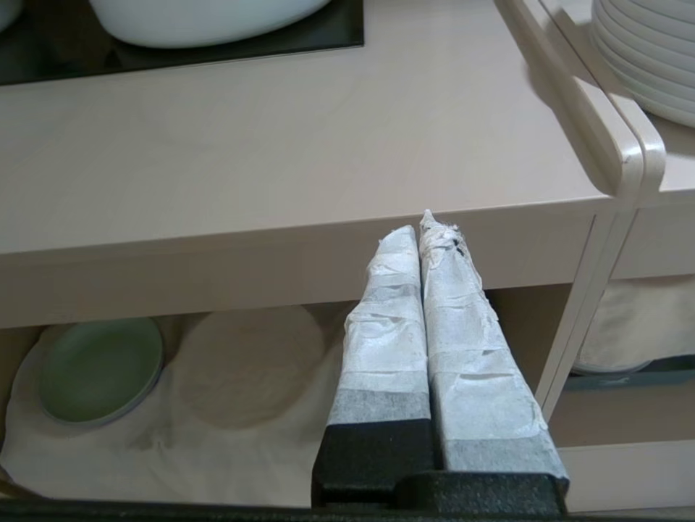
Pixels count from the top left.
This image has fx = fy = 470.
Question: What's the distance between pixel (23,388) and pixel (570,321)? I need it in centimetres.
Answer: approx. 79.4 centimeters

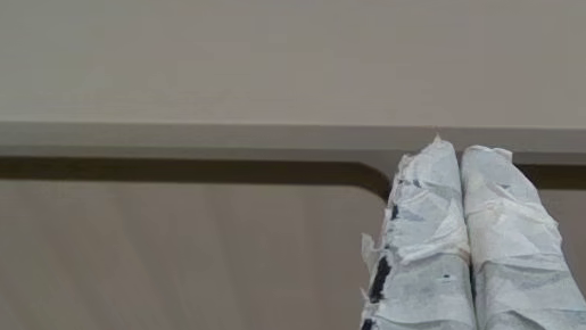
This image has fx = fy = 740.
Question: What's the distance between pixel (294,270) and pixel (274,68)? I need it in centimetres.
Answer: approx. 10.3 centimeters

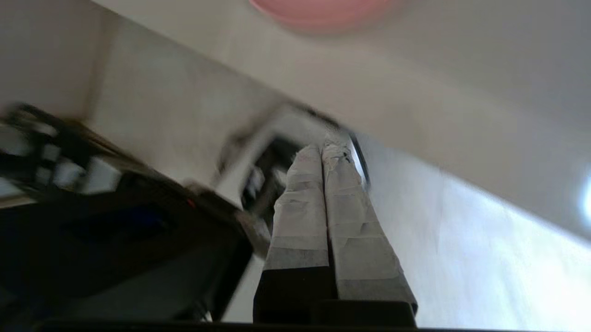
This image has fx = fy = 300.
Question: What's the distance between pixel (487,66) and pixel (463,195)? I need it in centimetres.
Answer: approx. 96.9 centimeters

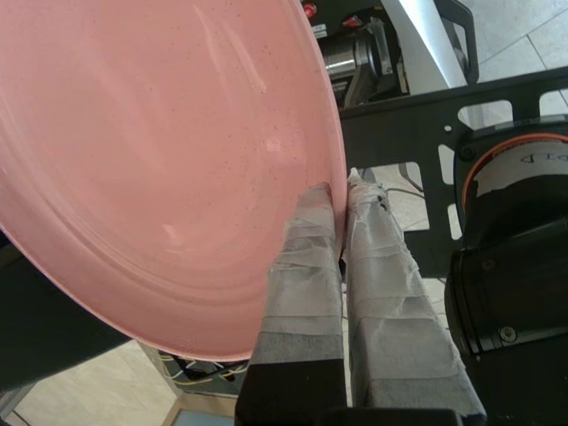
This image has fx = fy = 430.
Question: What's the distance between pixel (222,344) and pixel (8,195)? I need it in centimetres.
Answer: approx. 12.6 centimeters

